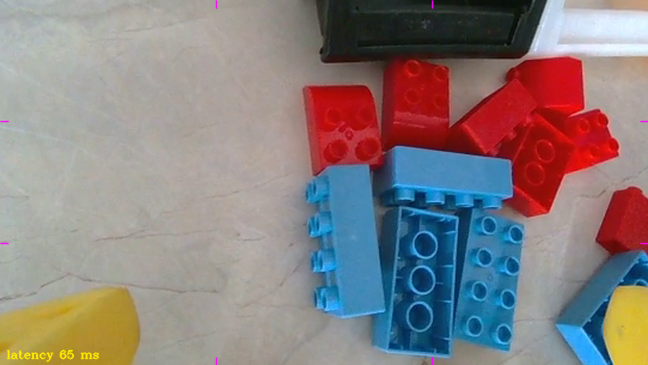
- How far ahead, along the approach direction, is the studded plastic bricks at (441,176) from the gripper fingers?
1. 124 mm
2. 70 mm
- 1
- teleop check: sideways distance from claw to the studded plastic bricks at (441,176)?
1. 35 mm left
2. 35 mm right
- 2
